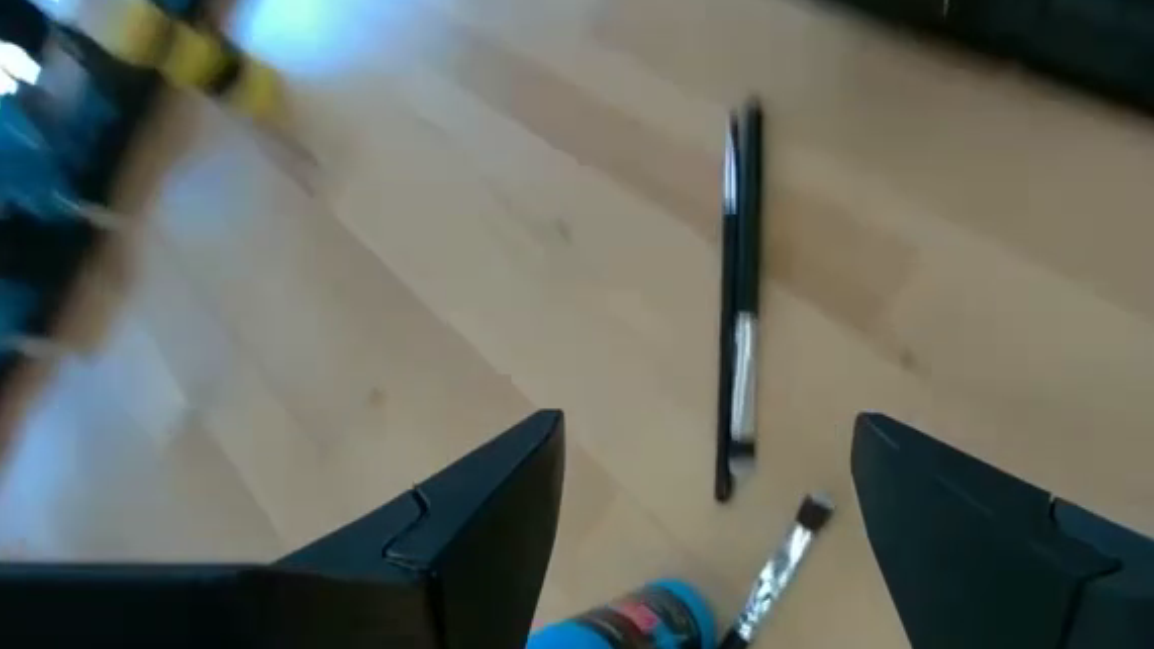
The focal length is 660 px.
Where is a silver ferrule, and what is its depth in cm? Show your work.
Pixel: (777, 573)
Edge pixels: (738, 633), (805, 530)
Apparent size = √((805 − 738)² + (633 − 530)²) = 123 px
Physical size ≈ 4.1 cm
Distance = focal length × physical size ÷ apparent size = 660 × 4.1 ÷ 123 = 22.0 cm
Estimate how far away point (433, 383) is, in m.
0.29
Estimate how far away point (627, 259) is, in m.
0.26
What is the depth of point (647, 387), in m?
0.25
